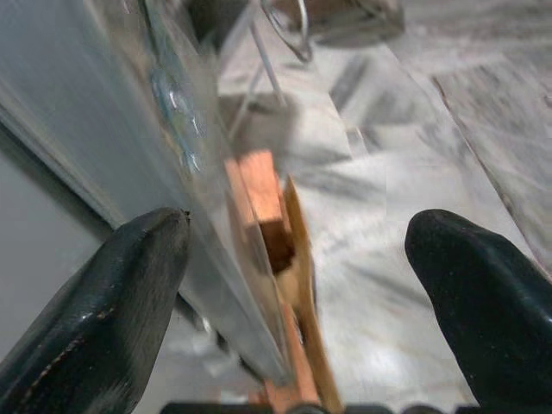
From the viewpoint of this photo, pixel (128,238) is 7.3 cm away.
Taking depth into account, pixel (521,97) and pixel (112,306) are 140.8 cm apart.
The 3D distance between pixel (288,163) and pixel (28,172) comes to 98.8 cm.
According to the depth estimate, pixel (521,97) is 113.5 cm from the camera.
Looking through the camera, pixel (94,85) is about 7.5 cm away.
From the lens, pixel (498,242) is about 7.6 cm away.
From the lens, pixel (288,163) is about 105.7 cm away.
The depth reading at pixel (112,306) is 6.1 cm.
